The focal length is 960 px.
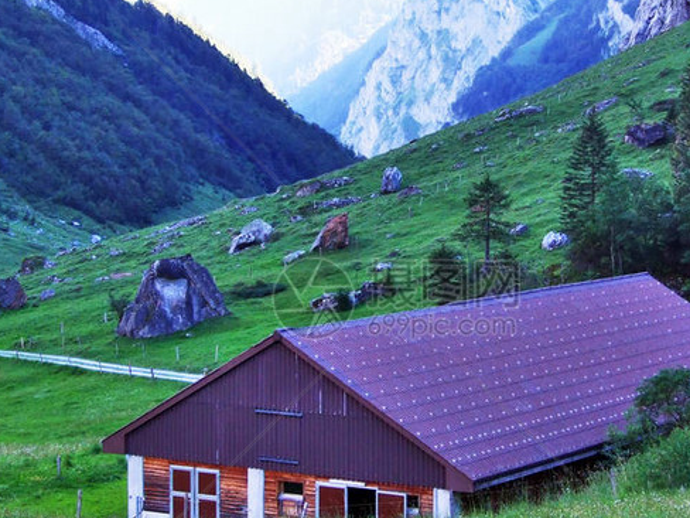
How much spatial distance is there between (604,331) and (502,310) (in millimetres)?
4881

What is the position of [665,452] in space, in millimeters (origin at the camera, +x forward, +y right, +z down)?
(27980, 9608, 5790)

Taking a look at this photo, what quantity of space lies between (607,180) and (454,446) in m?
41.9

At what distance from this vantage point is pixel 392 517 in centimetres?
3158

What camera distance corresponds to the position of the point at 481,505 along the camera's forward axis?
99.9ft

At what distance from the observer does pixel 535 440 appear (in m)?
32.3

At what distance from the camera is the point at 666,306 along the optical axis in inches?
1833

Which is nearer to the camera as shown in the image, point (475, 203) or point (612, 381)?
point (612, 381)

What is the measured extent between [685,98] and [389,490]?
55.8 m

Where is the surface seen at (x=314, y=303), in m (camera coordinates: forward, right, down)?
(78.11, -2.44, 3.67)

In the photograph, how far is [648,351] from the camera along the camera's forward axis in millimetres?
41499

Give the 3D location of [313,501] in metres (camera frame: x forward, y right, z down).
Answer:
(33.59, -1.12, 8.59)

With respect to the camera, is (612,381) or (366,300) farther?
(366,300)

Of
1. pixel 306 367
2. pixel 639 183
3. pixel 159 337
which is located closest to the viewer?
pixel 306 367

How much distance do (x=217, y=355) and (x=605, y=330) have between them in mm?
36277

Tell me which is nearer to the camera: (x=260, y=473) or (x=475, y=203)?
(x=260, y=473)

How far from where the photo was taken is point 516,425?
32754 millimetres

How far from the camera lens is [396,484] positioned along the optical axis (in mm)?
31397

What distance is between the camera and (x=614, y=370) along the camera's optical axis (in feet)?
127

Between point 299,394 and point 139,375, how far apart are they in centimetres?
3871

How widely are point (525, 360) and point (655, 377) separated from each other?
5.28 metres

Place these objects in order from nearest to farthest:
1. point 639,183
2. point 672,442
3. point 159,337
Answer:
1. point 672,442
2. point 639,183
3. point 159,337

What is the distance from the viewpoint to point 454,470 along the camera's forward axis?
29.5 m
